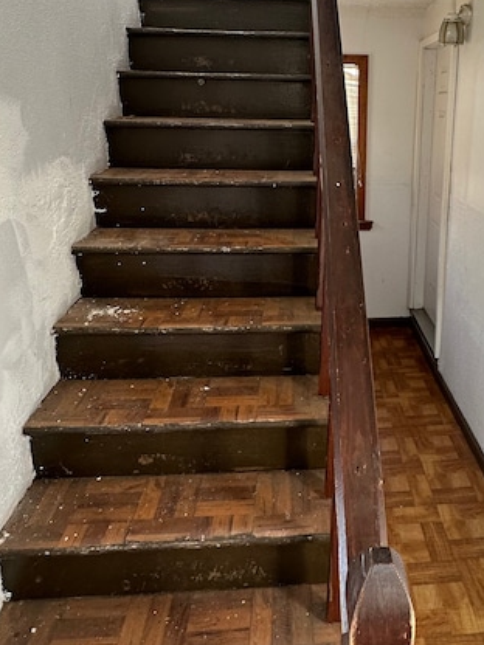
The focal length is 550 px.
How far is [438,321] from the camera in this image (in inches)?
128

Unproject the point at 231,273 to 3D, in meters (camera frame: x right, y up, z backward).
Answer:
(-0.02, 0.17, -1.75)

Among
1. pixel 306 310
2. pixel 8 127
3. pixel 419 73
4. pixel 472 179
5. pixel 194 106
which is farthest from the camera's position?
pixel 419 73

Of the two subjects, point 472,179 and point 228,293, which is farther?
point 472,179

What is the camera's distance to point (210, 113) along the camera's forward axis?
2.03 meters

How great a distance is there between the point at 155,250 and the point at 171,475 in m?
0.63

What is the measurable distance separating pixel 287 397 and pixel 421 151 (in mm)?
2723

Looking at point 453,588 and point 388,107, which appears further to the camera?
point 388,107

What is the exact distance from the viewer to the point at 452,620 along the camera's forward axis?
6.32 feet

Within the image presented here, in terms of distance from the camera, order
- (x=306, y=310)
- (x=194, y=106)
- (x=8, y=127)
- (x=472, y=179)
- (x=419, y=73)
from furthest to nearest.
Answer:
(x=419, y=73) > (x=472, y=179) > (x=194, y=106) > (x=306, y=310) > (x=8, y=127)

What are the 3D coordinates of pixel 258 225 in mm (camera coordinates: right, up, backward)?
(62, 339, -1850)

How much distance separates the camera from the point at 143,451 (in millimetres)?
1515

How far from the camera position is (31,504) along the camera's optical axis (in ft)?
4.89

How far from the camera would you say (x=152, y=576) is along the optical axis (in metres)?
1.40

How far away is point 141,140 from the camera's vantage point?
194 cm

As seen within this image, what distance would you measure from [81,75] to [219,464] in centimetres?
121

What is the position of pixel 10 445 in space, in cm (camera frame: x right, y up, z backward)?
(-50, -25, -143)

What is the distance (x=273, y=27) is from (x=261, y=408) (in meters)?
1.57

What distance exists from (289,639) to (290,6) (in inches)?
83.2

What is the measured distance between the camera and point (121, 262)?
175 centimetres

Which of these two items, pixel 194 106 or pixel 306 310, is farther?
pixel 194 106

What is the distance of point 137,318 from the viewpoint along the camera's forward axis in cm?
167

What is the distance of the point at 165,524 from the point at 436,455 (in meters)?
1.73
